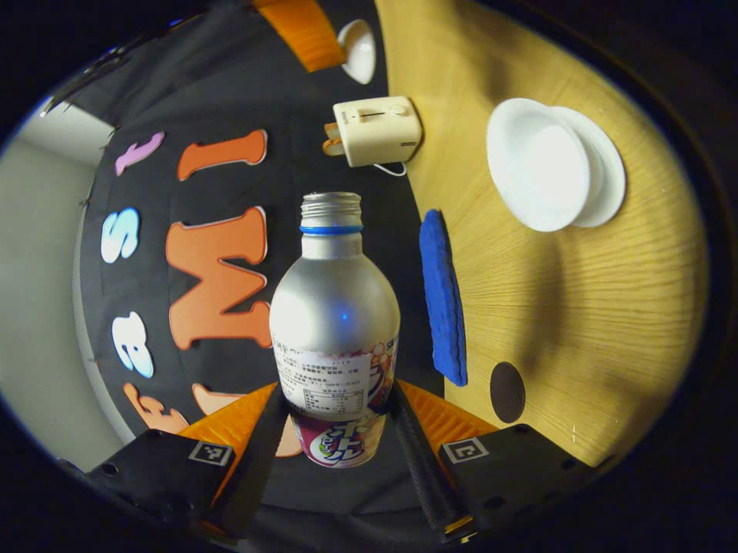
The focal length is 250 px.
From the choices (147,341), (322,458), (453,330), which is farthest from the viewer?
(147,341)

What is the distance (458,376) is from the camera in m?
0.36

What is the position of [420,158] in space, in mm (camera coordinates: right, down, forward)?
(112, -269, 441)

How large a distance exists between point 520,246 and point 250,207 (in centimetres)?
55.0

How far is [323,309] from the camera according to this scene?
0.298 feet

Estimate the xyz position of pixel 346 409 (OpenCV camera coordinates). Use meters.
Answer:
(-0.009, 0.071, 0.100)

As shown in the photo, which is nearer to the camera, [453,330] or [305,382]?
[305,382]

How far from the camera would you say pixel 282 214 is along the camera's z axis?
1.716ft

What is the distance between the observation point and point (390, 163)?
0.56m

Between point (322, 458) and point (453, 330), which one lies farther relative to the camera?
point (453, 330)

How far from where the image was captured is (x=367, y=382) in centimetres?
10.0

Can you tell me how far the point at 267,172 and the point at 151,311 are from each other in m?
0.53

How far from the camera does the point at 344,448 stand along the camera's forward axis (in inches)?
4.29

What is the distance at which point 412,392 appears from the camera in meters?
0.12

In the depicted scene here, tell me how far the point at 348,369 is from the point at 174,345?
0.62 m

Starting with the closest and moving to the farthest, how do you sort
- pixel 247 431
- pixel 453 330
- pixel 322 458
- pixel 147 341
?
pixel 247 431, pixel 322 458, pixel 453 330, pixel 147 341

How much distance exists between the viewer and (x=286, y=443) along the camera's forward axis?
437 millimetres

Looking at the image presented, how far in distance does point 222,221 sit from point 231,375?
42.2 cm

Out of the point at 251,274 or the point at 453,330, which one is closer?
the point at 453,330

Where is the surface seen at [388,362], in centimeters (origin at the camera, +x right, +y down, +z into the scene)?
(1.0, 4.5, 10.8)

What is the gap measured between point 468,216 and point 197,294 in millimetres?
581

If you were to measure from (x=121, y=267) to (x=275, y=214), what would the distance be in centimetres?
55.5

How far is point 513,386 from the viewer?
0.713 feet
